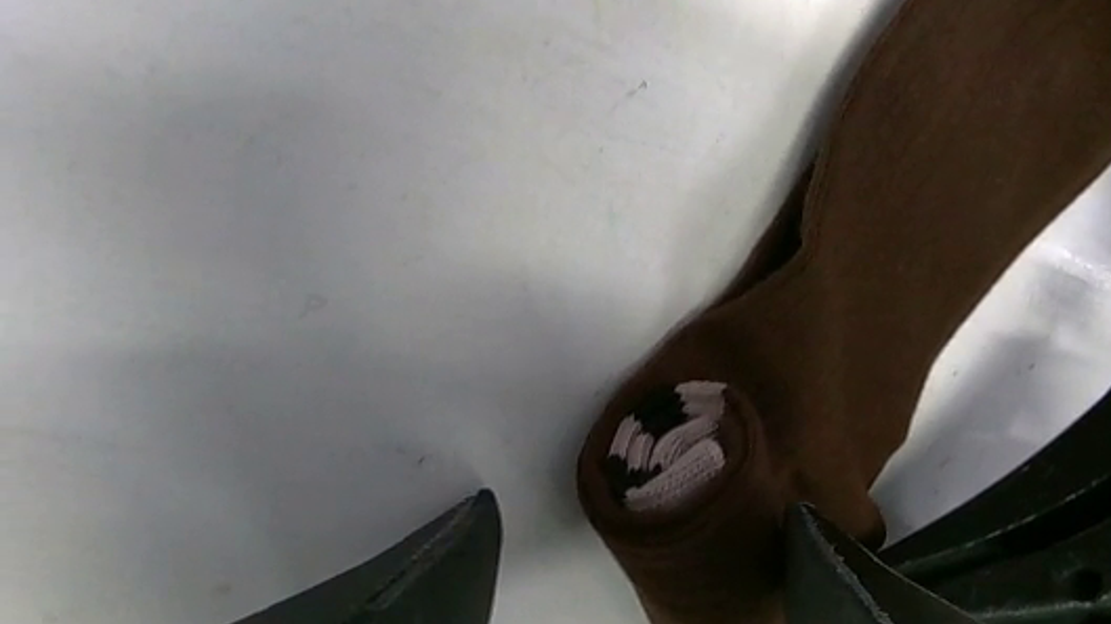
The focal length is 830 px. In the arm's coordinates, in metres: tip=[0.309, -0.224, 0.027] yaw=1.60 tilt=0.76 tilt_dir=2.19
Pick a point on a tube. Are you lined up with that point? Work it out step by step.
Tube: at (683, 520)
Spot straight below the gripper: (629, 511)
Offset right in the picture ≈ 0.007 m
Offset up in the picture ≈ -0.001 m
Picture right, in the arm's axes = (cos(yaw), sin(yaw)) = (cos(1.60), sin(1.60)) = (-0.029, 1.000)
Picture up, in the arm's axes = (-sin(yaw), cos(yaw)) = (-1.000, -0.029)
Move = offset right · picture right + offset up · picture up = 0.007 · (-0.029, 1.000) + (-0.001) · (-1.000, -0.029) = (0.001, 0.007) m
Target = tip + move = (0.309, -0.224) + (0.001, 0.007) = (0.310, -0.217) m
Length of the move = √(0.001² + 0.007²) = 0.007 m
Lined up (within 0.02 m)? 0.007 < 0.02, so yes
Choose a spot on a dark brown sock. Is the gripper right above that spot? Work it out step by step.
Dark brown sock: at (988, 162)
Spot straight below the gripper: (629, 511)
Offset right in the picture ≈ 0.106 m
Offset up in the picture ≈ 0.050 m
Picture right, in the arm's axes = (cos(yaw), sin(yaw)) = (cos(1.60), sin(1.60)) = (-0.029, 1.000)
Picture up, in the arm's axes = (-sin(yaw), cos(yaw)) = (-1.000, -0.029)
Move = offset right · picture right + offset up · picture up = 0.106 · (-0.029, 1.000) + 0.050 · (-1.000, -0.029) = (-0.053, 0.105) m
Target = tip + move = (0.309, -0.224) + (-0.053, 0.105) = (0.256, -0.119) m
Length of the move = √((-0.053)² + 0.105²) = 0.118 m
Lined up (within 0.02 m)? 0.118 ≥ 0.02, so no
